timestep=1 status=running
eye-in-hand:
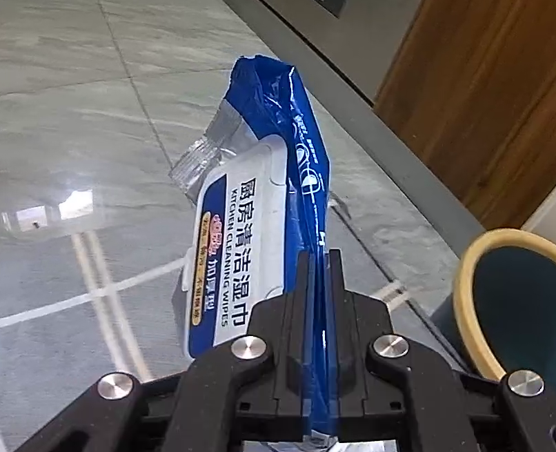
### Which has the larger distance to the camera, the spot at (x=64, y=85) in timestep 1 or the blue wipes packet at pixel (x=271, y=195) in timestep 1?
spot at (x=64, y=85) in timestep 1

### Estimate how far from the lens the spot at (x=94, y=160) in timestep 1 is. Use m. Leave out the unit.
0.719

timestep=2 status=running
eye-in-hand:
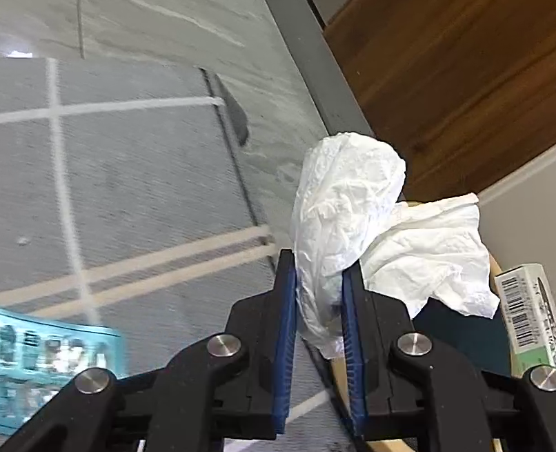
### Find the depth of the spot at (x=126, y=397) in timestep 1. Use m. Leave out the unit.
0.070

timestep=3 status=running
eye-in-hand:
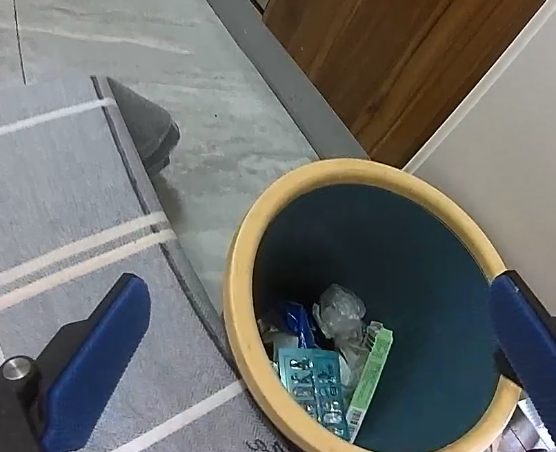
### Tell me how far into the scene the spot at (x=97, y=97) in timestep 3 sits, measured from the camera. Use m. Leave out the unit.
0.326

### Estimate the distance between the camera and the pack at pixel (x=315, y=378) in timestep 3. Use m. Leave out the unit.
0.380

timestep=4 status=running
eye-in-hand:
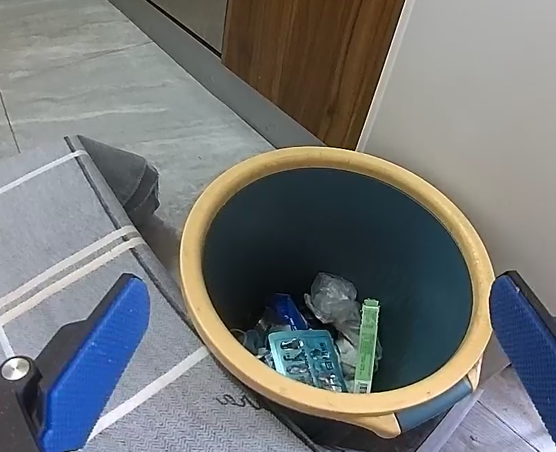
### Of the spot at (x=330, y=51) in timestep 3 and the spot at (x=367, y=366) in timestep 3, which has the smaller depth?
spot at (x=367, y=366) in timestep 3

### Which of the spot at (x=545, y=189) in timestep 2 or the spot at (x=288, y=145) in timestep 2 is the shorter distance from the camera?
spot at (x=545, y=189) in timestep 2

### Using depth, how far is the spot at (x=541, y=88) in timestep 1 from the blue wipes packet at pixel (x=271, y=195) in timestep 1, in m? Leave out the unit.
0.621

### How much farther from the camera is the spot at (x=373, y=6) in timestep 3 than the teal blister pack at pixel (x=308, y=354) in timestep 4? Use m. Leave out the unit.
0.116

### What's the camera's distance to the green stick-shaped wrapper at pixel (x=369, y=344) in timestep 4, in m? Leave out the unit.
0.435

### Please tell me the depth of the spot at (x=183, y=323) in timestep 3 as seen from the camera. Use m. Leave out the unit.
0.264

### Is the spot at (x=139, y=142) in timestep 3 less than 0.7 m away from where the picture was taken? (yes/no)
Yes

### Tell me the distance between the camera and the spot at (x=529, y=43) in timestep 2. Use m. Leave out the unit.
0.454

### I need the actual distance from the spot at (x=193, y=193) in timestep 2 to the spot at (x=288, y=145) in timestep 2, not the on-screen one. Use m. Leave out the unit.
0.443

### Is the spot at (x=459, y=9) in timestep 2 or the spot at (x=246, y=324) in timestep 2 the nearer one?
spot at (x=246, y=324) in timestep 2

